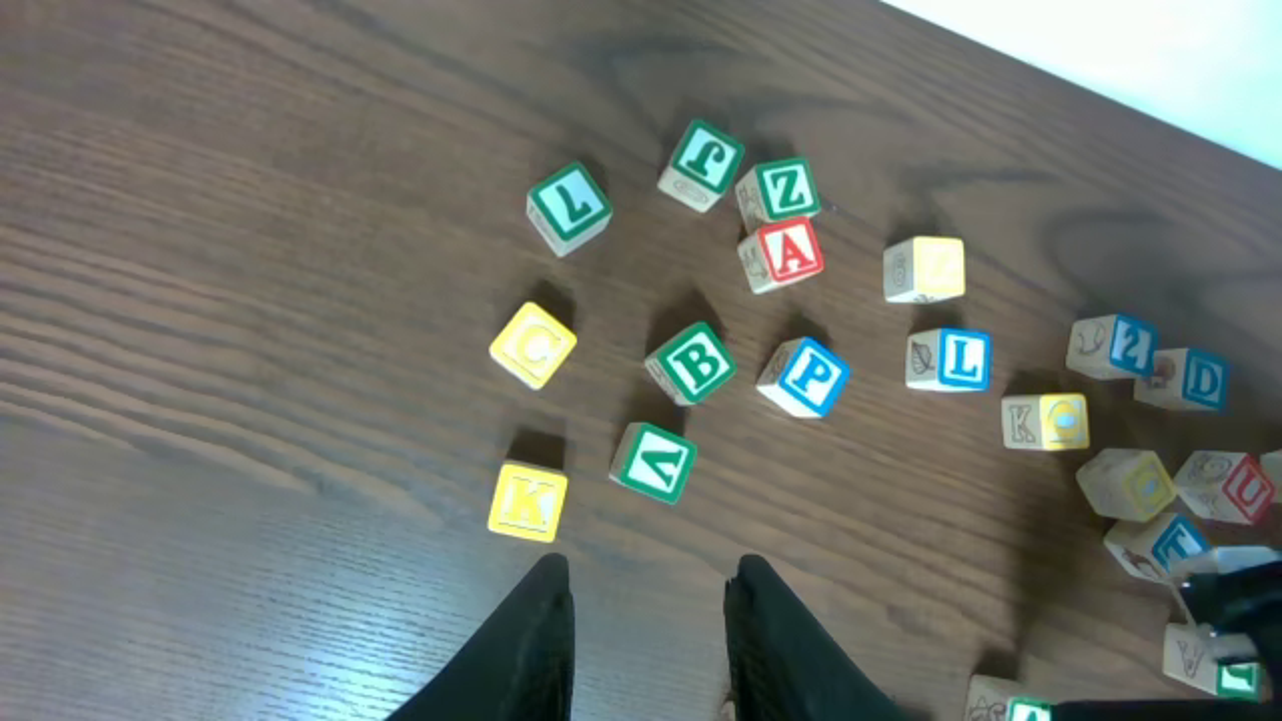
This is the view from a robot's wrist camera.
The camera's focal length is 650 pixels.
Counting the red-faced cube @ (782, 253) and the yellow cube @ (531, 347), how many lie further right in the image than the yellow cube @ (531, 347): none or one? one
In standard image pixel coordinates, would the check x(the yellow cube @ (531, 347)) < x(the red-faced cube @ (782, 253)) pass? yes
In pixel coordinates with the origin at the top-left and y increasing downward, which has the larger y value: the green-faced cube @ (567, 203) or the yellow cube @ (531, 347)? the yellow cube
If the photo were rotated 90 degrees clockwise, which would be further right: the green-faced cube @ (567, 203) or the yellow cube @ (531, 347)? the green-faced cube
